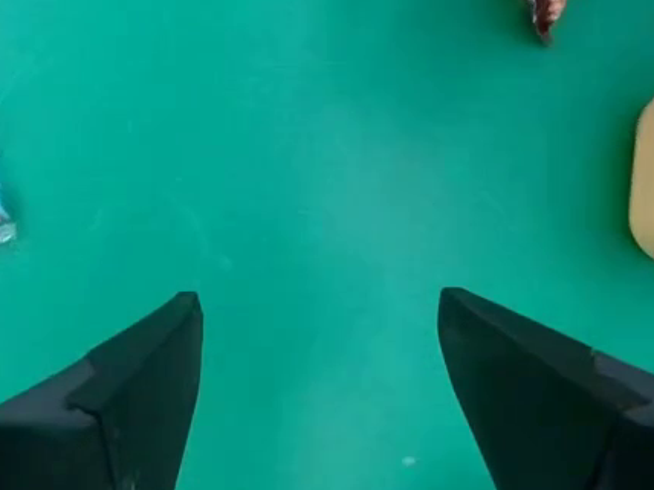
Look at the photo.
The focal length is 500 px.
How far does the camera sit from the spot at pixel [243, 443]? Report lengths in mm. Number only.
234

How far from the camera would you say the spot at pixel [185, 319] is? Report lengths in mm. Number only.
86

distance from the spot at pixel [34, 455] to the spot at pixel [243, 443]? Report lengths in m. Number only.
0.207

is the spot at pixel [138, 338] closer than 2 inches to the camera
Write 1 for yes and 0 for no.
0

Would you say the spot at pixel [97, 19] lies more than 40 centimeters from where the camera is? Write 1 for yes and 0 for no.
0

